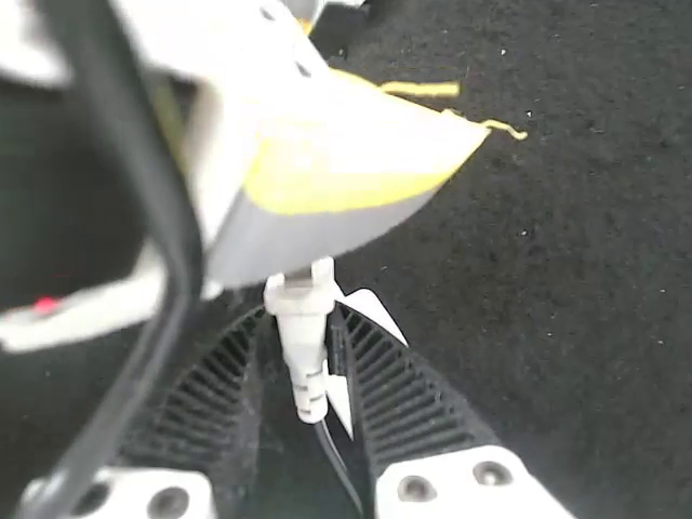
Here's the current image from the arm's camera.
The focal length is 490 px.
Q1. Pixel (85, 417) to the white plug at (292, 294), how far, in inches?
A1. approximately 3.9 inches

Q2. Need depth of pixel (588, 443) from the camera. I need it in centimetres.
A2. approximately 17.2 centimetres

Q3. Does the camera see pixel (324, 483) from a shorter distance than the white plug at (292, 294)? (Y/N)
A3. N

